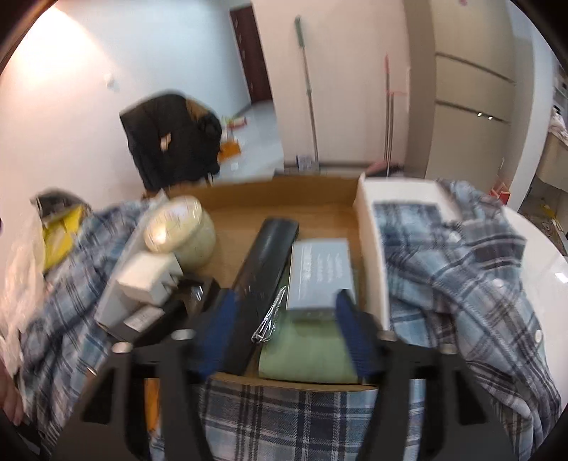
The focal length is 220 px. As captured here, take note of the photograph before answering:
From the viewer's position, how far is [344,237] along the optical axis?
0.666 feet

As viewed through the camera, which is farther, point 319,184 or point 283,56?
point 283,56

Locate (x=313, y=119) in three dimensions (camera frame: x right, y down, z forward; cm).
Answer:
(21.0, -81.7, 135.0)

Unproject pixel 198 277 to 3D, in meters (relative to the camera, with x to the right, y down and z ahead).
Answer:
(-0.075, 0.036, 0.181)

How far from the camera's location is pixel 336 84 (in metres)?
1.129

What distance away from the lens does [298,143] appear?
1.535 metres

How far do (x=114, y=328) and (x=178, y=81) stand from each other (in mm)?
2760

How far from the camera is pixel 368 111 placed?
3.974ft

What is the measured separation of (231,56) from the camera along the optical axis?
8.992 ft

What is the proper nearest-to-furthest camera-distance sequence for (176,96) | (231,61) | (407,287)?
(407,287)
(176,96)
(231,61)

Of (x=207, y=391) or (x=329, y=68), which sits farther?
(x=329, y=68)

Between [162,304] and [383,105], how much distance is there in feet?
5.095

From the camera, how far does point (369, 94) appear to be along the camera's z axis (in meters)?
1.115

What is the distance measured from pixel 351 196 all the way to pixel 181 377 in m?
0.213

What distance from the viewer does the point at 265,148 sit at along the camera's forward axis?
2.138 m

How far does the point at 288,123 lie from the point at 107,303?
156.8 cm

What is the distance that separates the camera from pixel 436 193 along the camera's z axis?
24.0 cm
